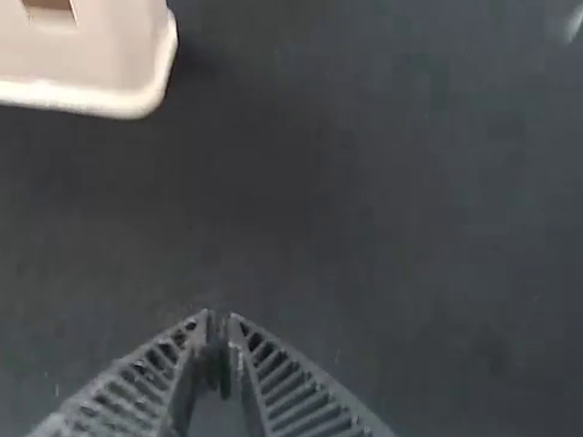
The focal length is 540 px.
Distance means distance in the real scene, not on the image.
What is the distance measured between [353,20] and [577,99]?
4.93 inches

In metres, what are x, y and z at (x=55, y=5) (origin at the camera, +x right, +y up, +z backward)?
(-0.098, 0.088, -0.225)

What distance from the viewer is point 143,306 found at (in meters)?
0.227

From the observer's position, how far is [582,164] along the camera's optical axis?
27.4 centimetres

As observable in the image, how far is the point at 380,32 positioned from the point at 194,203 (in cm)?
14.3

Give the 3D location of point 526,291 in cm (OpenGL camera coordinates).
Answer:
(10.4, -3.3, -24.3)

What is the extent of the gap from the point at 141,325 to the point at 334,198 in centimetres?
10.6

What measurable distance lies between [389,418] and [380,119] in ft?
0.477

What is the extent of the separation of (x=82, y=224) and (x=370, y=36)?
7.14 inches

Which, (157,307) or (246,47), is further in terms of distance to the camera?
(246,47)

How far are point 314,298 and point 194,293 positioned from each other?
0.171ft

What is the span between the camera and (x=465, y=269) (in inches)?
9.67

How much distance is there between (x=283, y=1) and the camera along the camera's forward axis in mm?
309

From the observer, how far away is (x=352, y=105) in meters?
0.281

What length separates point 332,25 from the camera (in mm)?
303

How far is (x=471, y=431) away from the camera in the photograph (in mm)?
215

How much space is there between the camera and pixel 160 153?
10.31 inches

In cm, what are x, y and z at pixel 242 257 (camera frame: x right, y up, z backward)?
(-2.2, -1.8, -24.0)

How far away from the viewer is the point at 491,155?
0.895 feet
